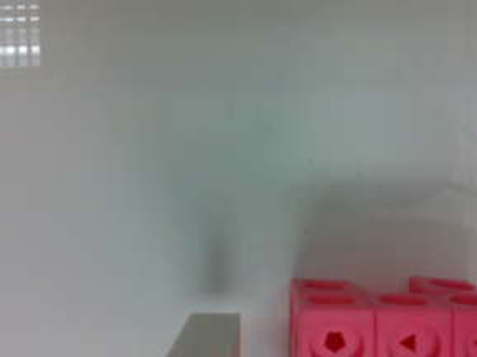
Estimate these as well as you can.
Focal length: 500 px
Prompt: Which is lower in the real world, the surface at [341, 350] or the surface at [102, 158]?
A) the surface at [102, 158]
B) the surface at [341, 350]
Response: A

